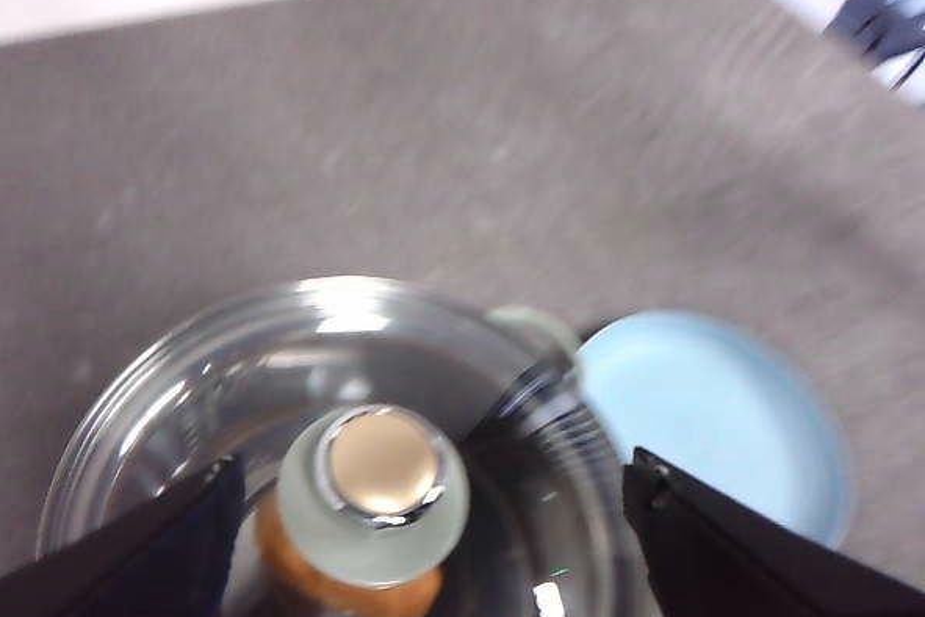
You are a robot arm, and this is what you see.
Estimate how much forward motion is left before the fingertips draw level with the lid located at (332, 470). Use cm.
Estimated 9.8cm.
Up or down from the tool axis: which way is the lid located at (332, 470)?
The gripper should go down.
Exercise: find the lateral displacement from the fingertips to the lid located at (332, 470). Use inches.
It comes to 1.4in left.
